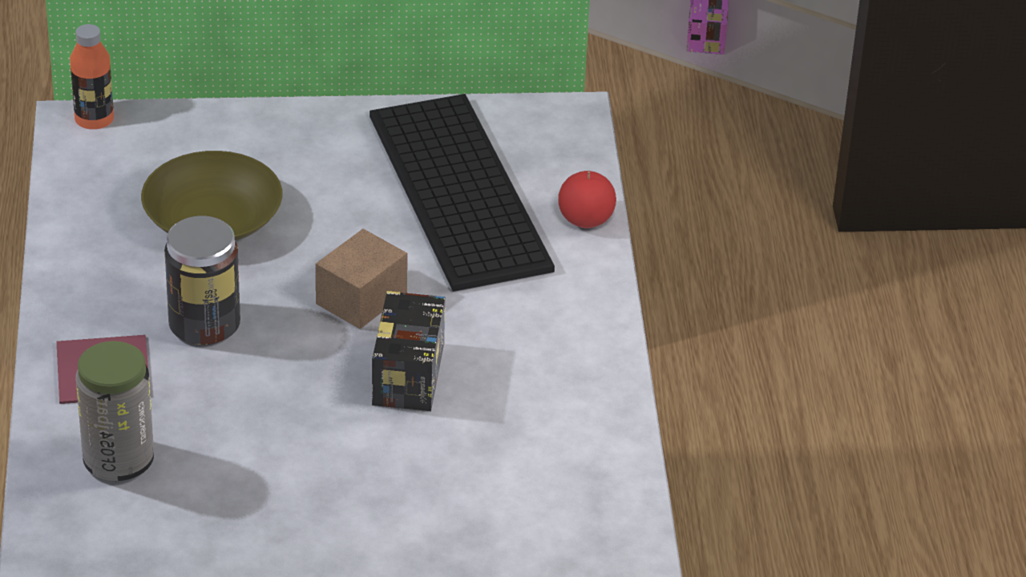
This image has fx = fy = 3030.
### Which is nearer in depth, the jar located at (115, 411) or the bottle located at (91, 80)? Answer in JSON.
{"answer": "jar"}

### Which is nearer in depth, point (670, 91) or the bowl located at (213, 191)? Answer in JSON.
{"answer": "bowl located at (213, 191)"}

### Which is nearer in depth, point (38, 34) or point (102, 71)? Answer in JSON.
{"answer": "point (102, 71)"}

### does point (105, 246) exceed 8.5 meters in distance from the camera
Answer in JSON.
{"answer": false}

